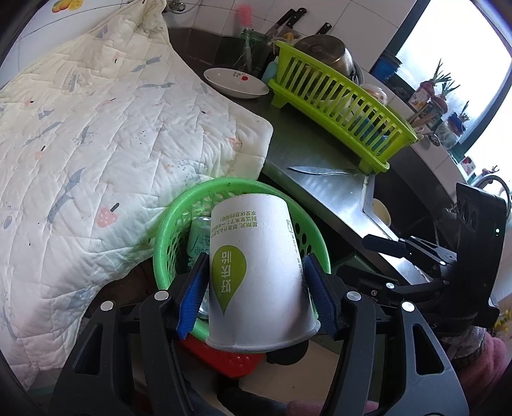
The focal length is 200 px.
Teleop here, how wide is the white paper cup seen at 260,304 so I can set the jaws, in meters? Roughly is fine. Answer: About 0.05 meters
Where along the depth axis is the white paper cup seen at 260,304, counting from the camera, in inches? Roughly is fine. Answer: About 3 inches
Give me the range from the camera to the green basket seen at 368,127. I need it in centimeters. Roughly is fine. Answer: About 40 centimeters
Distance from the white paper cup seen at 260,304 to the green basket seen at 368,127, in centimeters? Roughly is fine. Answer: About 47 centimeters
